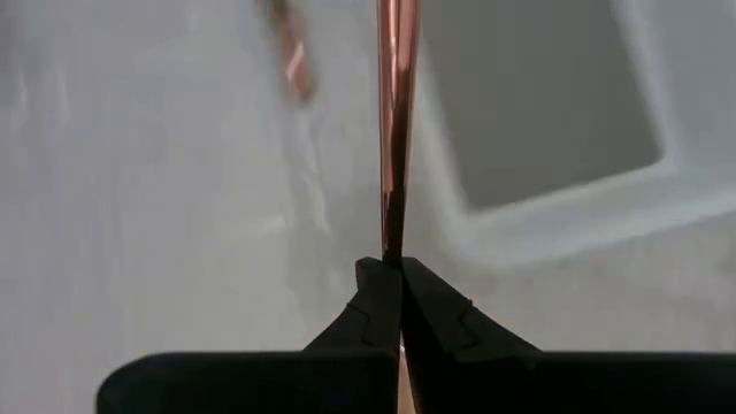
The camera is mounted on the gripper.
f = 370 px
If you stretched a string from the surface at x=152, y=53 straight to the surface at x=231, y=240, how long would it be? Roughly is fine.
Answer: 4 inches
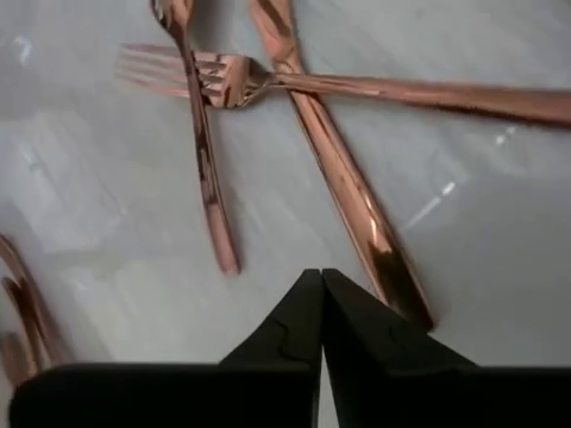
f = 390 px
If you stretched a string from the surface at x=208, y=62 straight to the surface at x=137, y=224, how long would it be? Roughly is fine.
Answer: 3 inches
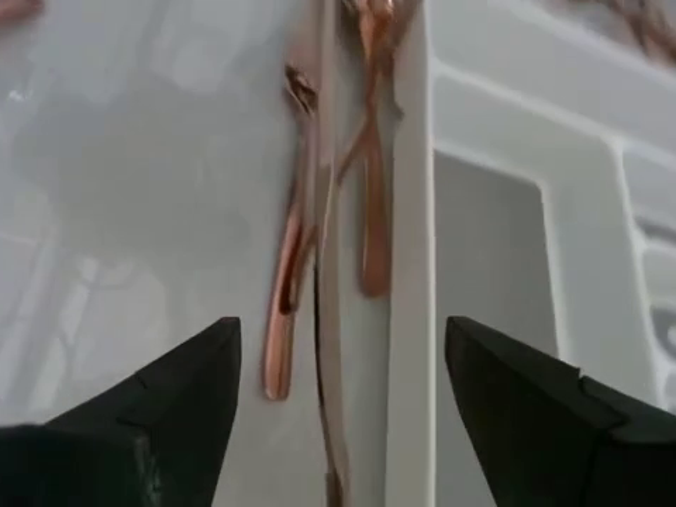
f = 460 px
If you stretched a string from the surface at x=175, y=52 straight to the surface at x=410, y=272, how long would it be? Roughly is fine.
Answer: 6 inches
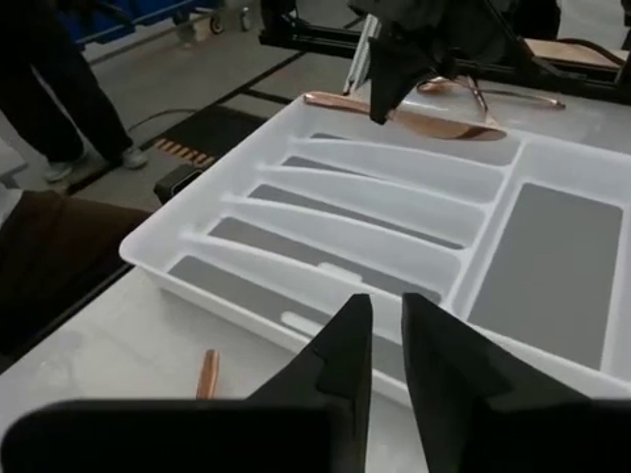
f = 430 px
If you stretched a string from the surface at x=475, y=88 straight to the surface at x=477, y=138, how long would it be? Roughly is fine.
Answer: 8 inches
